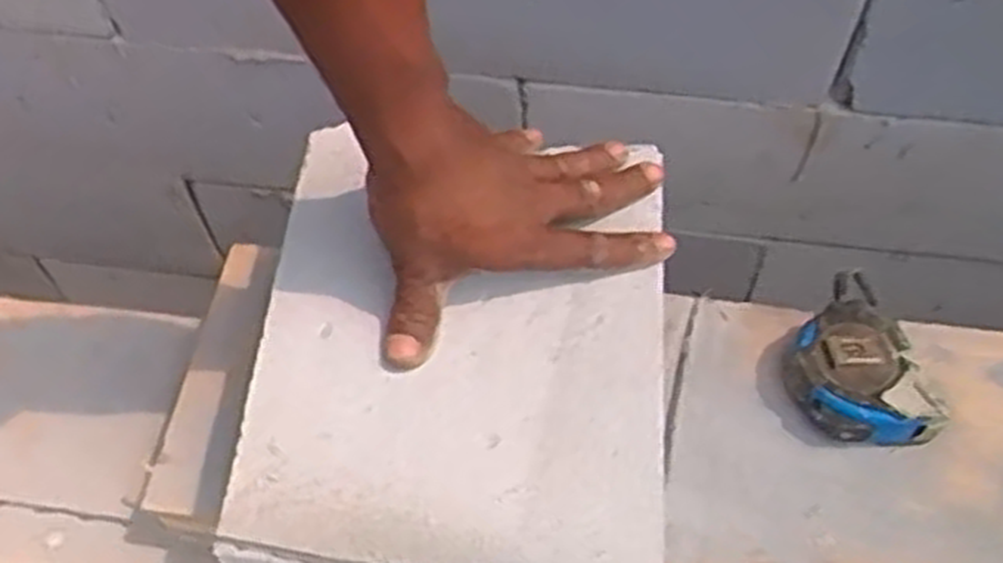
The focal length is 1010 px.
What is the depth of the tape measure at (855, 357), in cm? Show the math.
Endpoints: (834, 277), (942, 427)
True span ≈ 10.3 cm
Apparent span = √((942 - 834)² + (427 - 277)²) = 185 px
Distance = focal length × true span / apparent span = 1010 × 10.3 / 185 = 56.2 cm
